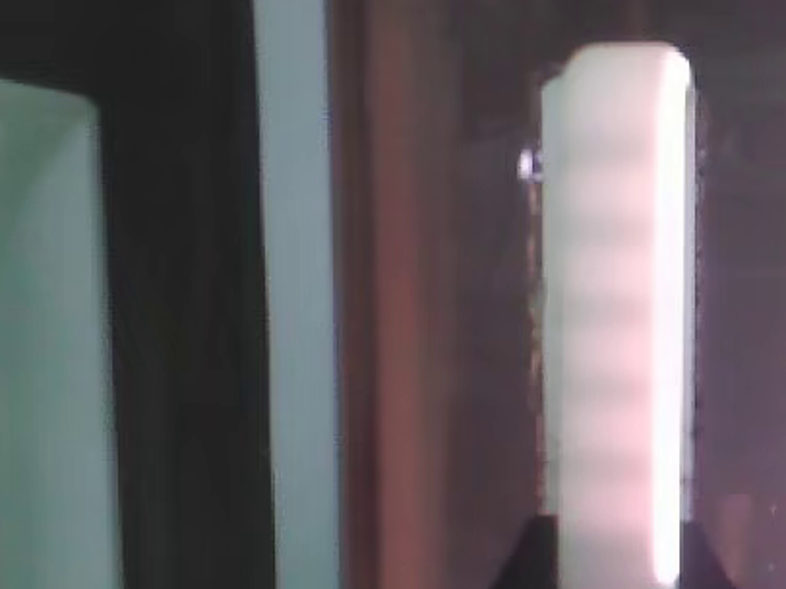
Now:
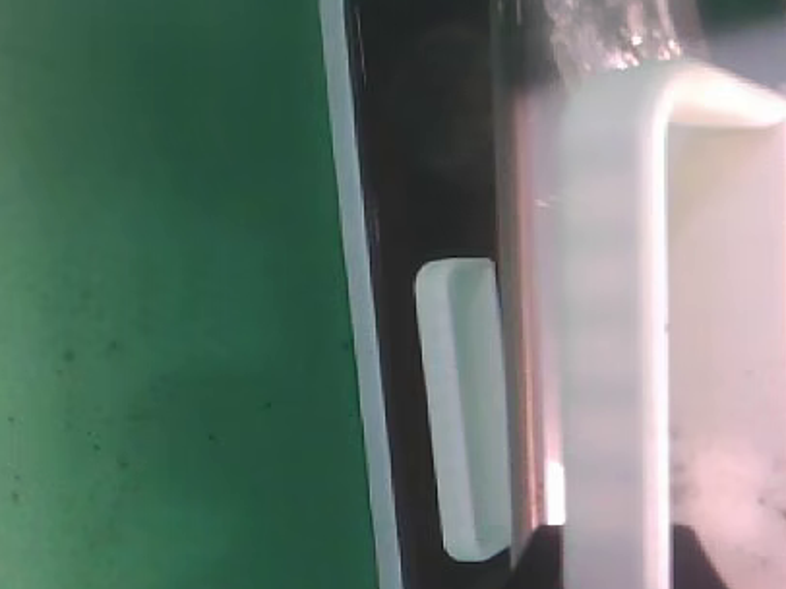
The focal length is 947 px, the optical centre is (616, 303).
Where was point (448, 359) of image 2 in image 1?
out of view
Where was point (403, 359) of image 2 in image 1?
out of view
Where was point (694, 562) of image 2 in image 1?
on the gripper
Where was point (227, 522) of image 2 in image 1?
out of view
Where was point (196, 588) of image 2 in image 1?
out of view
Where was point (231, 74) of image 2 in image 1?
out of view
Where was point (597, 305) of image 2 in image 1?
moved
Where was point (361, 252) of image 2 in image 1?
out of view
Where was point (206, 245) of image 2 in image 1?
out of view
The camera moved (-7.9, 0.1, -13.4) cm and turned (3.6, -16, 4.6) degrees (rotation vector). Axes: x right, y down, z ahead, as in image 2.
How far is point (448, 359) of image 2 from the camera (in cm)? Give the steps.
Same point in image 1: out of view, so can't triangulate
Depth ≈ 30.5 cm
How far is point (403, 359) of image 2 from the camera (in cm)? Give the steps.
Same point in image 1: out of view, so can't triangulate
Depth ≈ 34.6 cm
